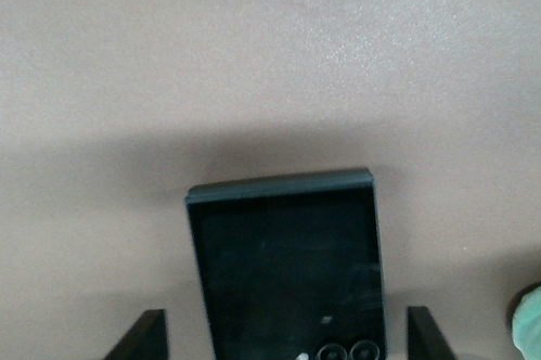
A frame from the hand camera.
Work out how far the gripper fingertips are from the phone. [metres] Format: JSON
Answer:
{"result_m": 0.031}
